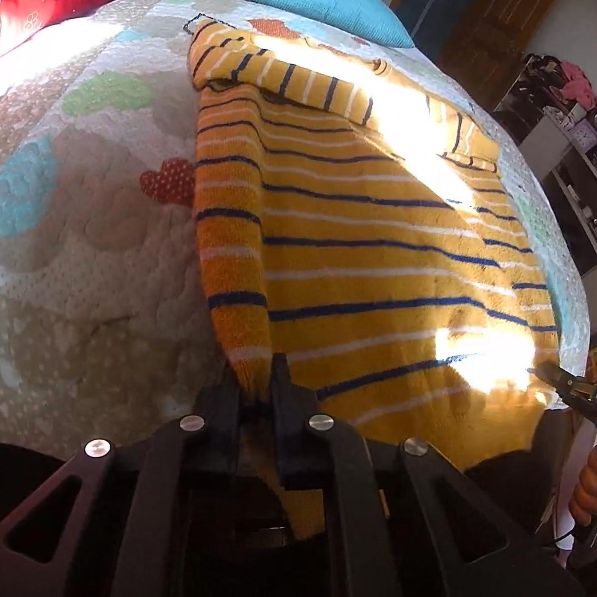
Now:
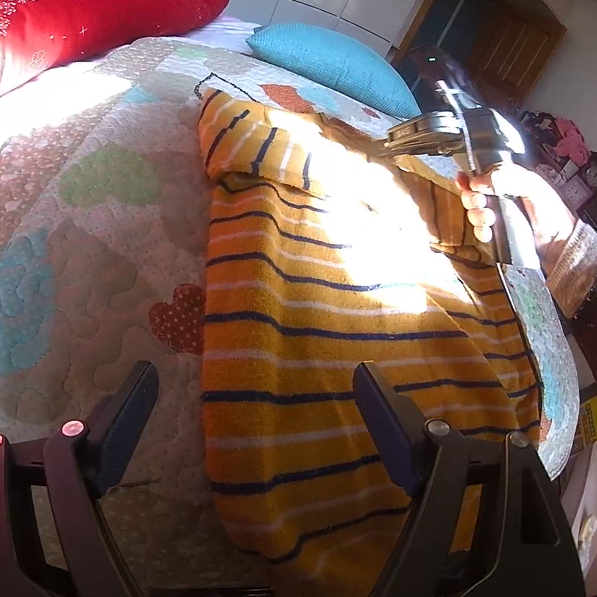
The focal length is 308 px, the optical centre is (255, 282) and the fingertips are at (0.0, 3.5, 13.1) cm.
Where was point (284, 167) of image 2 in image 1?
[265, 73]
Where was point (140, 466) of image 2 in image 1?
[120, 300]
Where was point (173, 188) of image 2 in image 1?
[164, 96]
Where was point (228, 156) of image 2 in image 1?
[213, 66]
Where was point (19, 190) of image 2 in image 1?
[26, 114]
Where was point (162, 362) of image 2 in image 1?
[148, 211]
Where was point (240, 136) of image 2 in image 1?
[223, 52]
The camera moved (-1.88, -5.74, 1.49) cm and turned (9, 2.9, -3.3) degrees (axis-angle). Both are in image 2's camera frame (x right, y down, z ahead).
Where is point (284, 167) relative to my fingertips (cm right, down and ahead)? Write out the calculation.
In image 1: (265, 73)
Lens distortion: too large to triangulate
Depth by eye: about 25.0 cm
Right of the camera: about 2.4 cm
Down from the camera: about -9.8 cm
Offset = (right, down, depth) - fingertips = (2.4, -9.8, 25.0) - (0.0, 3.5, 13.1) = (2.4, -13.3, 11.9) cm
Is that point where the fingertips would close? no
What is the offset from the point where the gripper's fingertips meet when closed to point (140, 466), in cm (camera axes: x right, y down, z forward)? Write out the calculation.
In image 1: (120, 300)
Lens distortion: too large to triangulate
Depth by eye: about 11.5 cm
Right of the camera: about -5.3 cm
Down from the camera: about 8.4 cm
Offset = (right, down, depth) - fingertips = (-5.3, 8.4, 11.5) - (0.0, 3.5, 13.1) = (-5.3, 4.9, -1.6) cm
Is that point where the fingertips would close? no
